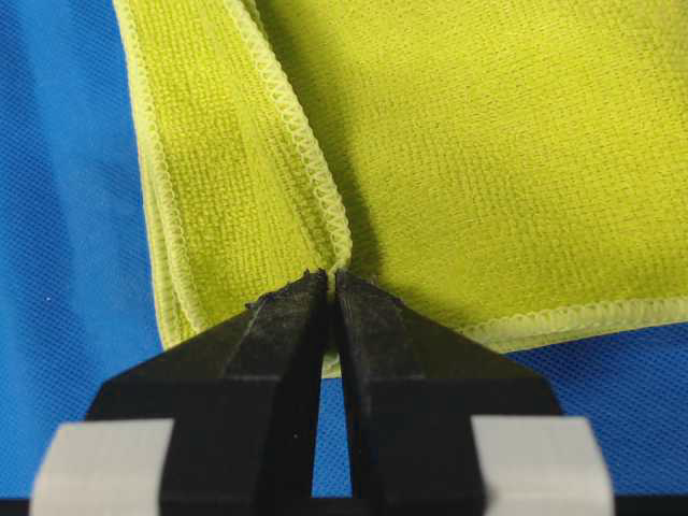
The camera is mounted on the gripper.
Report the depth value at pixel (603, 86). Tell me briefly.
167 millimetres or so.

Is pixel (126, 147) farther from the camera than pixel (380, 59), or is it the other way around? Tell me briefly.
Pixel (126, 147) is farther.

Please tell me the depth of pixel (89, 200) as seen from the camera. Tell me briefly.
Its depth is about 211 millimetres.

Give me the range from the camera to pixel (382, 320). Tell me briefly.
Around 118 millimetres.

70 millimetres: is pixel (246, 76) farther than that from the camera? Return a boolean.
True

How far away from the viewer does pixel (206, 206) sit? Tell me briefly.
Roughly 170 millimetres.

